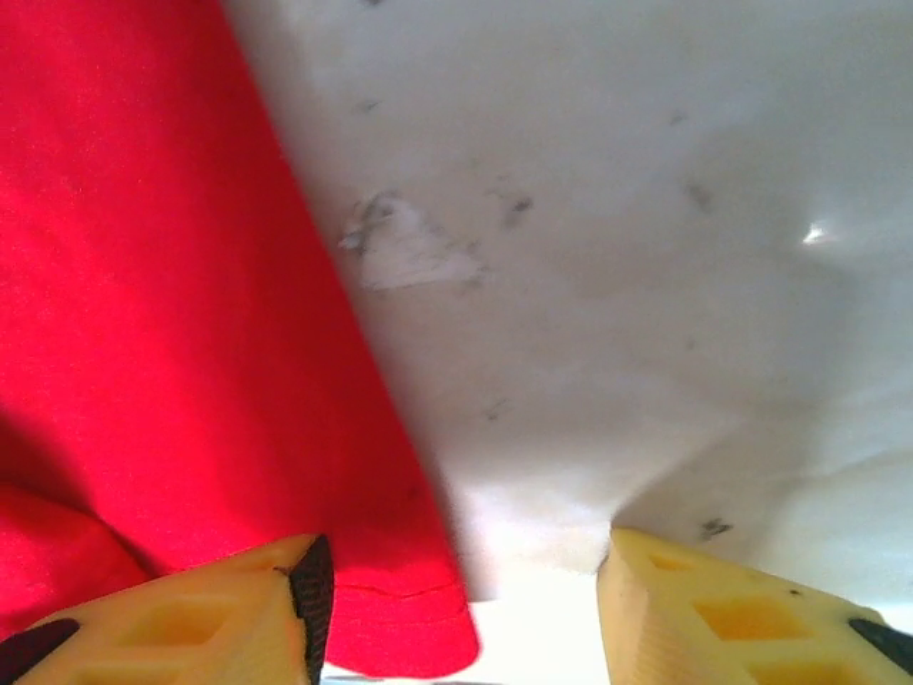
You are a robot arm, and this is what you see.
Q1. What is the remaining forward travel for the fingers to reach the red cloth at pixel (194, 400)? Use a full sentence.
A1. In the gripper's forward direction, the gap from the tips to the red cloth at pixel (194, 400) measures 0.006 m.

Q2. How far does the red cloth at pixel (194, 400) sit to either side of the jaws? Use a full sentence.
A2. Measured sideways from the fingers, the position of the red cloth at pixel (194, 400) is 0.041 m left.

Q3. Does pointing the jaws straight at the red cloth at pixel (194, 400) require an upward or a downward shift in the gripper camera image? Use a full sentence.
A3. In the camera picture, the vertical way to aim at the red cloth at pixel (194, 400) is up.

